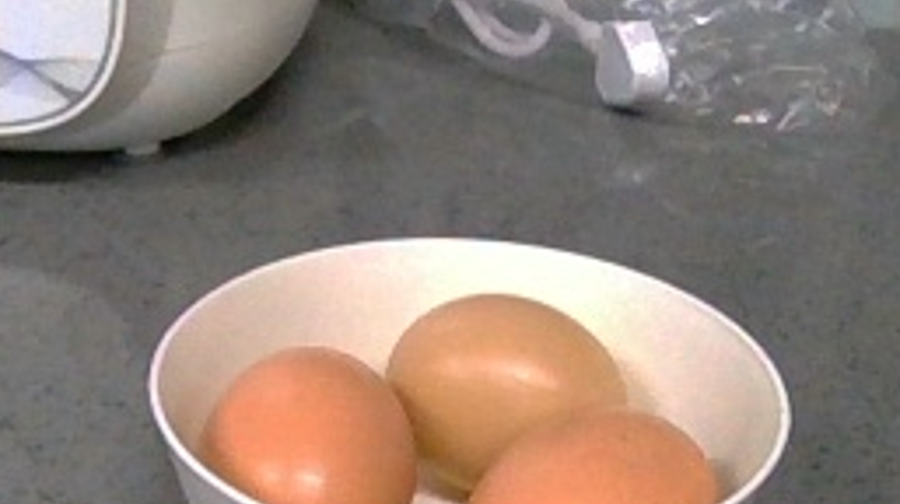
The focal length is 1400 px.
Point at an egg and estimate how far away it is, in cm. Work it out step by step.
Position in the image: (302, 432)
Opposite edges: (226, 389), (414, 482)
Size in the image = √((414 - 226)² + (482 - 389)²) = 210 px
Real size ≈ 4.1 cm
Depth = focal length · real size / size in the image = 1400 · 4.1 / 210 = 27.3 cm
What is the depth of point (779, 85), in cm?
52.2
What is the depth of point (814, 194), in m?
0.471
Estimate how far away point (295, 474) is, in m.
0.253
